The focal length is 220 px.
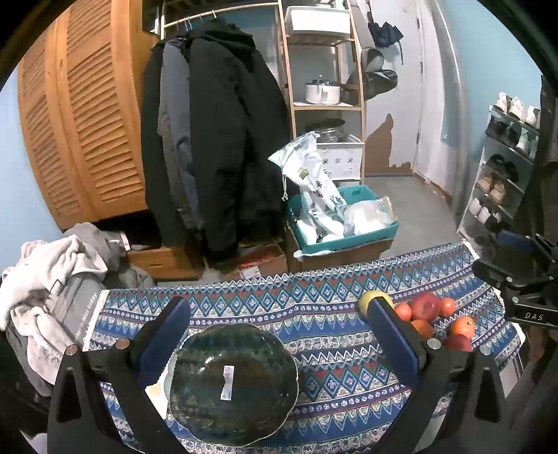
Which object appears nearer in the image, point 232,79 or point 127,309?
point 127,309

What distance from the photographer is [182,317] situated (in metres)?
0.094

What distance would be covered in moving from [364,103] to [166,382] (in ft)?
4.614

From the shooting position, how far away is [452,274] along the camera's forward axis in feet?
1.449

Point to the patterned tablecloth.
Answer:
(314, 349)

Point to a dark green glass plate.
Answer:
(233, 384)

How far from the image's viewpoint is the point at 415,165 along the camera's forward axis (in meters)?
1.643

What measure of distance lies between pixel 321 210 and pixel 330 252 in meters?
0.141

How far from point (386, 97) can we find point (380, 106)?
104 millimetres

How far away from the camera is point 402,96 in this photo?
124.8 centimetres

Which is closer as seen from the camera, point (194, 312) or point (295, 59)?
point (194, 312)

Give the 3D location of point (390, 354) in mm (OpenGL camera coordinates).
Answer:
(50, -53, -74)

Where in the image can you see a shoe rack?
[505,167]

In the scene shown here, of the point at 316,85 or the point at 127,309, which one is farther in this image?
the point at 316,85

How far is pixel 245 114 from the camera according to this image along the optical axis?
54.3 centimetres

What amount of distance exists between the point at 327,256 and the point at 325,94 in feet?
2.003

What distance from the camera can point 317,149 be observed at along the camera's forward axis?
0.756 meters

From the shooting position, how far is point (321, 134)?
83.6cm

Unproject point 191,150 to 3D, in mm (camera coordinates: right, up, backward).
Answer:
(-232, 230, -515)

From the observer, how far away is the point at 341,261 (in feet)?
2.212
